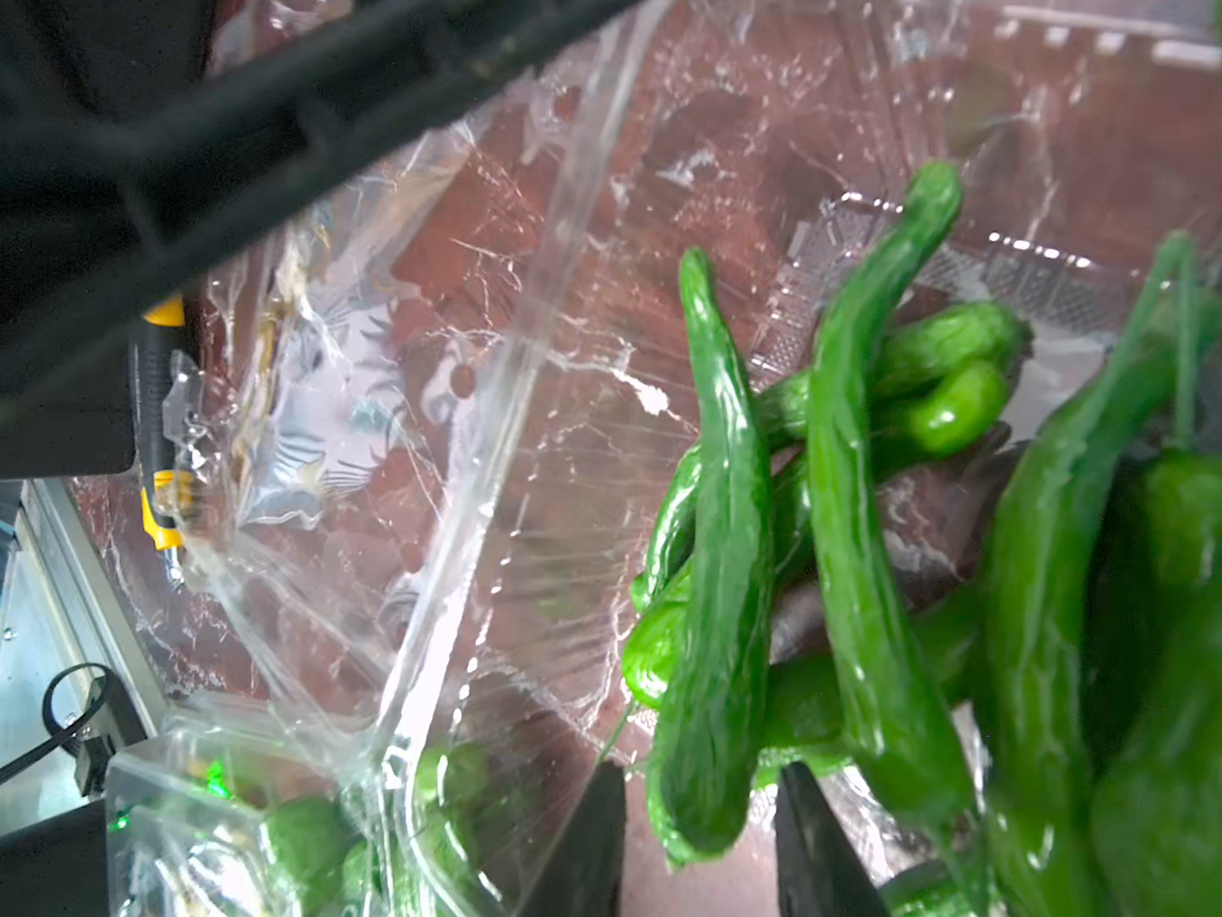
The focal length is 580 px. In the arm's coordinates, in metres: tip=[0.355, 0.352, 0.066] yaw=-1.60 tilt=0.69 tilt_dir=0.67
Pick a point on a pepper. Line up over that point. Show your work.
Pepper: at (972, 332)
Where the gripper would land: (698, 791)
Offset right in the image ≈ 0.040 m
Offset up in the image ≈ 0.072 m
Image right, in the arm's axes = (cos(yaw), sin(yaw)) = (cos(-1.60), sin(-1.60)) = (-0.029, -1.000)
Image up, in the arm's axes = (-sin(yaw), cos(yaw)) = (1.000, -0.029)
Move = offset right * image right + offset up * image up = 0.040 * (-0.029, -1.000) + 0.072 * (1.000, -0.029) = (0.071, -0.042) m
Goal = tip + move = (0.355, 0.352) + (0.071, -0.042) = (0.426, 0.310) m
Distance to move = sqrt(0.071^2 + (-0.042)^2) = 0.082 m
Already lined up (within 0.02 m)? 0.082 >= 0.02, so no
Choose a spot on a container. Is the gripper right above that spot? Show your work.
Container: at (793, 73)
Where the gripper would land: (698, 791)
Offset right in the image ≈ 0.002 m
Offset up in the image ≈ 0.139 m
Image right, in the arm's axes = (cos(yaw), sin(yaw)) = (cos(-1.60), sin(-1.60)) = (-0.029, -1.000)
Image up, in the arm's axes = (-sin(yaw), cos(yaw)) = (1.000, -0.029)
Move = offset right * image right + offset up * image up = 0.002 * (-0.029, -1.000) + 0.139 * (1.000, -0.029) = (0.139, -0.006) m
Goal = tip + move = (0.355, 0.352) + (0.139, -0.006) = (0.494, 0.346) m
Distance to move = sqrt(0.139^2 + (-0.006)^2) = 0.139 m
Lined up (within 0.02 m)? 0.139 >= 0.02, so no
